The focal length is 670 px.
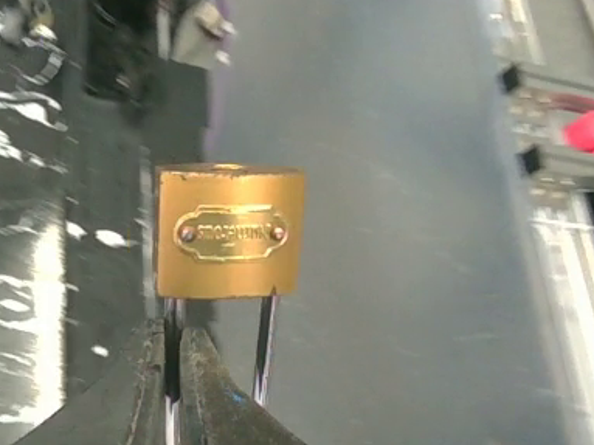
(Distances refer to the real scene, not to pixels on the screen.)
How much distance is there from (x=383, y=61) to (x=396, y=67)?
16 mm

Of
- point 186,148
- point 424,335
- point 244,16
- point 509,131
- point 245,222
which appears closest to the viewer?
point 245,222

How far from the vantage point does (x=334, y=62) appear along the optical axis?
720mm

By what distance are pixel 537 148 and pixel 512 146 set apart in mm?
26

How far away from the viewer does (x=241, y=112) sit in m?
0.63

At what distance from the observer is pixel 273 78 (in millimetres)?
667

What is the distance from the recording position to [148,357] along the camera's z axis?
0.12 metres

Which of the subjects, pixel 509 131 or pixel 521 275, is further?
pixel 509 131

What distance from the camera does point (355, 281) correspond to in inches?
24.37

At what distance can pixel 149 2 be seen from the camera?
56.6 cm

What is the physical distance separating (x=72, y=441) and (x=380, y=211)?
60.1 cm

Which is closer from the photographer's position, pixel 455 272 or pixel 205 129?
pixel 205 129

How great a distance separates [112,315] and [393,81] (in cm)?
41.9

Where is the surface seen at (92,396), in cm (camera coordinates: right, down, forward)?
(-3.0, 2.6, 9.6)

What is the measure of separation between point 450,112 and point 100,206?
0.43 metres

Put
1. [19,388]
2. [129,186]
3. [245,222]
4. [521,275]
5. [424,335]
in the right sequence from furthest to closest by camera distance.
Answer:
[521,275]
[424,335]
[129,186]
[19,388]
[245,222]

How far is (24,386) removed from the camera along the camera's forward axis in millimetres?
434

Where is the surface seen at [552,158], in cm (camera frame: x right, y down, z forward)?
(27.7, -6.9, 80.2)

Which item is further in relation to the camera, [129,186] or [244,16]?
[244,16]

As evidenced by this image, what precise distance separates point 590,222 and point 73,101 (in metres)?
0.60

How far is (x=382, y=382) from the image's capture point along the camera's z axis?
1.940 ft

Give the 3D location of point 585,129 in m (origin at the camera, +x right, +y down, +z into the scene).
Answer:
(0.342, -0.111, 0.884)

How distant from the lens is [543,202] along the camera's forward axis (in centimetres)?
80.1
